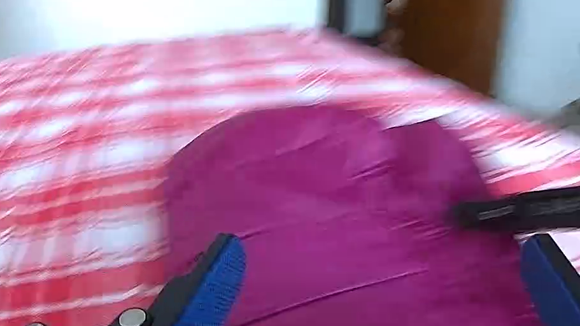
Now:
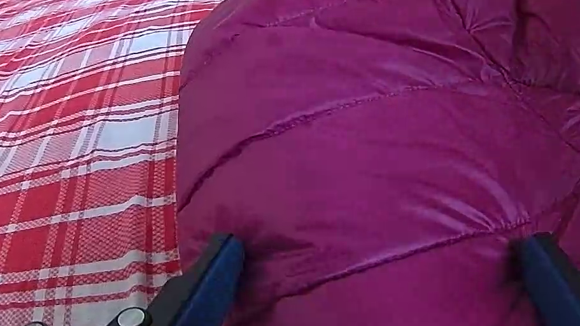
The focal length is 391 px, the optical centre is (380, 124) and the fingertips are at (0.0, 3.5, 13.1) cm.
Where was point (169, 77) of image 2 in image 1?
[149, 189]
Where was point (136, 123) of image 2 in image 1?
[128, 230]
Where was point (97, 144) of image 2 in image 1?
[98, 247]
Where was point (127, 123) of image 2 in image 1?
[120, 229]
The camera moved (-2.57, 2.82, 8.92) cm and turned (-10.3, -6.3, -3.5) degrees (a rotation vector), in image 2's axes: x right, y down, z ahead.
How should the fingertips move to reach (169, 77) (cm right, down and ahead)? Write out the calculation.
Same point in image 1: (149, 189)
Lens distortion: too large to triangulate
Depth by eye: about 30.8 cm
Right of the camera: about -18.7 cm
Down from the camera: about -4.1 cm
From the fingertips = (right, down, depth) - fingertips = (-18.7, -4.1, 30.8) - (0.0, 3.5, 13.1) = (-18.7, -7.6, 17.7) cm
Between the fingers? no
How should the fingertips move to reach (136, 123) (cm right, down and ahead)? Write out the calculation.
Same point in image 1: (128, 230)
Lens distortion: too large to triangulate
Depth by eye: about 24.9 cm
Right of the camera: about -18.1 cm
Down from the camera: about -0.1 cm
From the fingertips = (right, down, depth) - fingertips = (-18.1, -0.1, 24.9) - (0.0, 3.5, 13.1) = (-18.1, -3.6, 11.8) cm
Between the fingers? no
